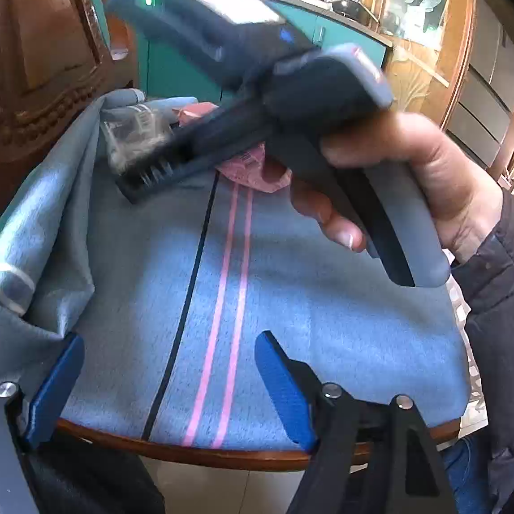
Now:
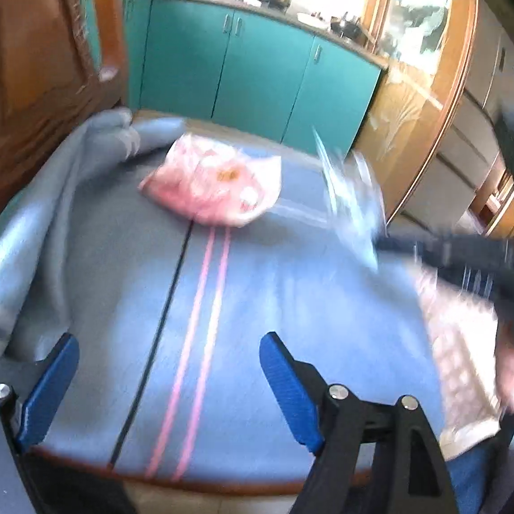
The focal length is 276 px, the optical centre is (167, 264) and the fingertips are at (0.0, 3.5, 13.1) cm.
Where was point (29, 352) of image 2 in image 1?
[52, 317]
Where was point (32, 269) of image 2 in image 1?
[53, 234]
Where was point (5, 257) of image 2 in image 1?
[24, 220]
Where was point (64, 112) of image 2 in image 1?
[79, 90]
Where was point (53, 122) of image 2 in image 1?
[70, 97]
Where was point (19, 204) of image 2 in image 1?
[38, 171]
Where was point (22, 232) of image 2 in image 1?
[42, 196]
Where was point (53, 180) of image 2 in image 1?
[73, 147]
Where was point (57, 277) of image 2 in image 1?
[79, 242]
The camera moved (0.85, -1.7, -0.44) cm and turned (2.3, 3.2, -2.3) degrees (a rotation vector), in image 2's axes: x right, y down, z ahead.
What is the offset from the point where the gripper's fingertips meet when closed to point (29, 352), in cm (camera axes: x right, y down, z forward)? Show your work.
Match in image 1: (52, 317)
Lens distortion: too large to triangulate
Estimated depth: about 15.2 cm
Right of the camera: about -8.7 cm
Down from the camera: about 5.5 cm
Offset = (right, down, depth) - fingertips = (-8.7, 5.5, 15.2) - (0.0, 3.5, 13.1) = (-8.7, 2.0, 2.1) cm
Between the fingers? no
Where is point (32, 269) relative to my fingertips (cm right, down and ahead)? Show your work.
Match in image 1: (53, 234)
Lens distortion: too large to triangulate
Estimated depth: about 14.3 cm
Right of the camera: about -7.6 cm
Down from the camera: about 0.3 cm
Offset = (right, down, depth) - fingertips = (-7.6, 0.3, 14.3) - (0.0, 3.5, 13.1) = (-7.6, -3.2, 1.2) cm
Between the fingers? no
